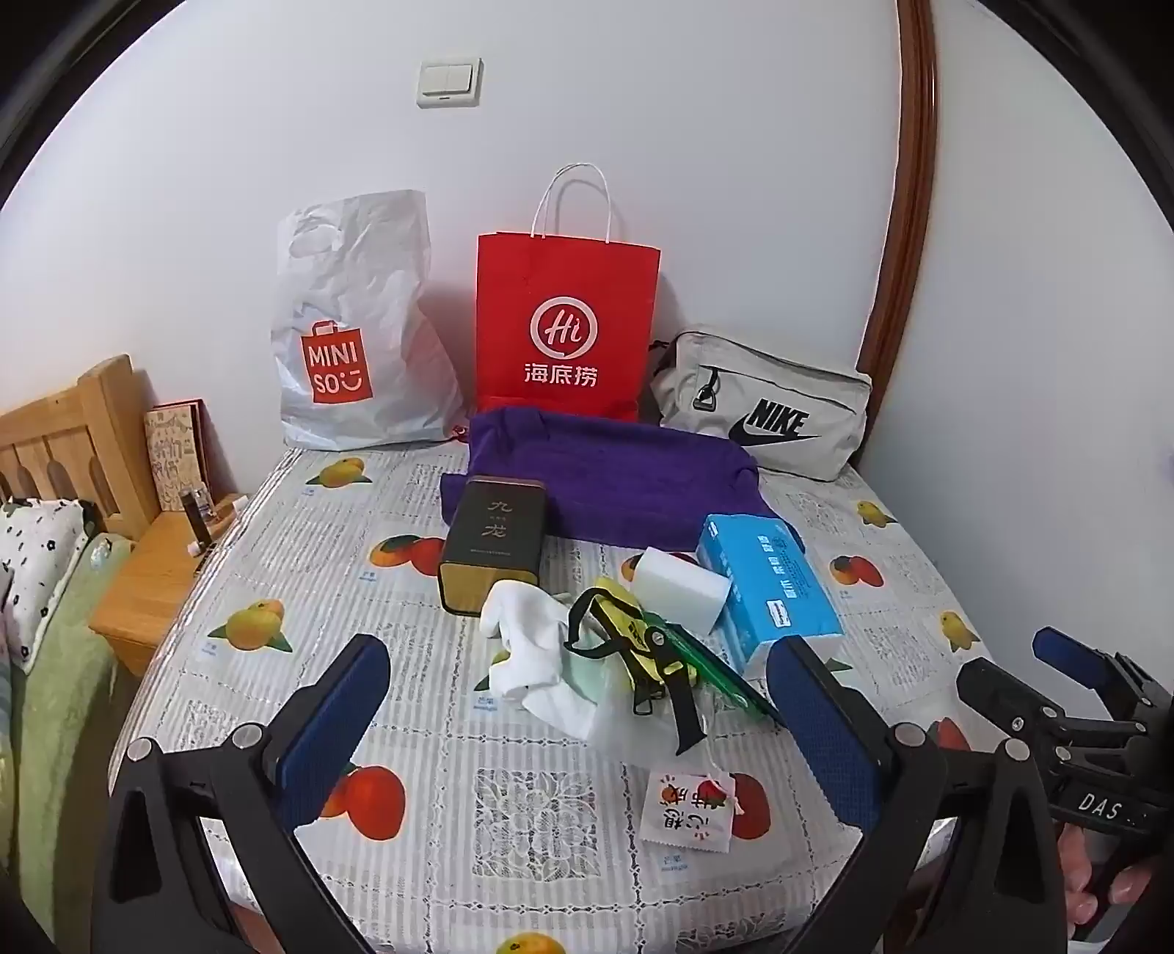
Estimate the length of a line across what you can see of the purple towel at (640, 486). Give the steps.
Actual span ≈ 34.8 cm
Endpoints: (469, 461), (766, 505)
Apparent span = sqrt((766 - 469)^2 + (505 - 461)^2) = 300 px
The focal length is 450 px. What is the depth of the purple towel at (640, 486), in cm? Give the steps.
Distance = focal length * actual span / apparent span = 450 * 34.8 / 300 = 52.2 cm
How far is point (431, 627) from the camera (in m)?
0.353
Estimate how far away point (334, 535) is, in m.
0.421
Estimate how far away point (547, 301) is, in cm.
52.2
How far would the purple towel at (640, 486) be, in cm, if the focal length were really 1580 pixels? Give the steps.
Distance = focal length * actual span / apparent span = 1580 * 34.8 / 300 = 183.3 cm
